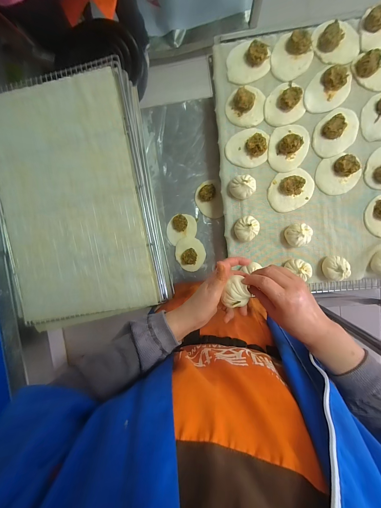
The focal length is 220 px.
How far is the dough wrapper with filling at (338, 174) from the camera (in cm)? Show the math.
Endpoints: (315, 173), (361, 173)
Real size ≈ 10.4 cm
Size in the image = 361 - 315 = 46 px
Distance = focal length · real size / size in the image = 220 · 10.4 / 46 = 49.7 cm
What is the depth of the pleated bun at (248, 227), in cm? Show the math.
Endpoints: (233, 229), (259, 229)
Real size ≈ 6.2 cm
Size in the image = 259 - 233 = 26 px
Distance = focal length · real size / size in the image = 220 · 6.2 / 26 = 52.5 cm
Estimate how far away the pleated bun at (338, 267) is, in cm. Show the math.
Endpoints: (321, 268), (350, 268)
Real size ≈ 6.8 cm
Size in the image = 350 - 321 = 29 px
Distance = focal length · real size / size in the image = 220 · 6.8 / 29 = 51.6 cm
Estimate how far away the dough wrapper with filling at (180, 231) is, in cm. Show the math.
Endpoints: (175, 215), (175, 246)
Real size ≈ 8.7 cm
Size in the image = 246 - 215 = 31 px
Distance = focal length · real size / size in the image = 220 · 8.7 / 31 = 61.7 cm
